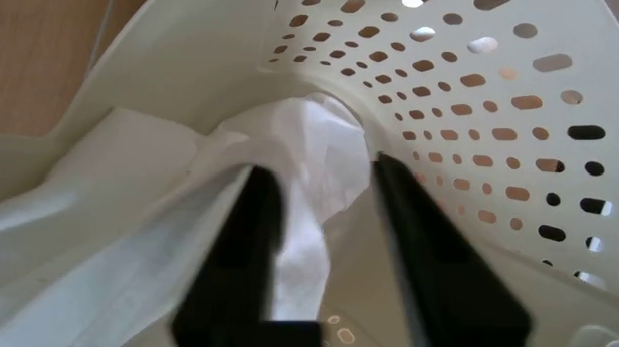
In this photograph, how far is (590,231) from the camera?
0.985ft

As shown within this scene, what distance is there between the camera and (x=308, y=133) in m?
0.429

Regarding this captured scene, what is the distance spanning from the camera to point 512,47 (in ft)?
0.901

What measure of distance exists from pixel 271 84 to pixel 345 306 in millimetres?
299

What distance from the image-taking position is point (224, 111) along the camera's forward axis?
0.390 meters

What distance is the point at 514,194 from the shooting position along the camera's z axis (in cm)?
35.2

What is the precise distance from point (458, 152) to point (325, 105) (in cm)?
17.5

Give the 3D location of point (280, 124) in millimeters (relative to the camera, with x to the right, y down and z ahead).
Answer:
(-36, -61, 407)

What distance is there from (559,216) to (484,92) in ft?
0.464

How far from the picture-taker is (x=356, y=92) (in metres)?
0.430

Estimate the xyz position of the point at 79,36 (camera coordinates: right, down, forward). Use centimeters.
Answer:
(-27.7, -16.6, 38.8)

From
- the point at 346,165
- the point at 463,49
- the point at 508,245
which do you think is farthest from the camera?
the point at 346,165

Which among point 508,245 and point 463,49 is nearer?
point 463,49

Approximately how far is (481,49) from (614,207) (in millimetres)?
177

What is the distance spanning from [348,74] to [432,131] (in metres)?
0.125

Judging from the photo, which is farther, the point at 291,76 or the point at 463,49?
the point at 291,76

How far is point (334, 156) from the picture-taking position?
0.447 m

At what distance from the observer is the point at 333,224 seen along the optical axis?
47.8 centimetres

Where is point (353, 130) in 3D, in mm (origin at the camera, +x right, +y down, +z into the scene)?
(60, -59, 450)

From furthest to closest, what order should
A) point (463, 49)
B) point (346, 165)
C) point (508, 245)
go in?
point (346, 165) > point (508, 245) > point (463, 49)

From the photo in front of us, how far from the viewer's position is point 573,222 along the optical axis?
1.015 ft

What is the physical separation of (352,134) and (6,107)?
41.8 centimetres

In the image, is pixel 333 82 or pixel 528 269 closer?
pixel 528 269
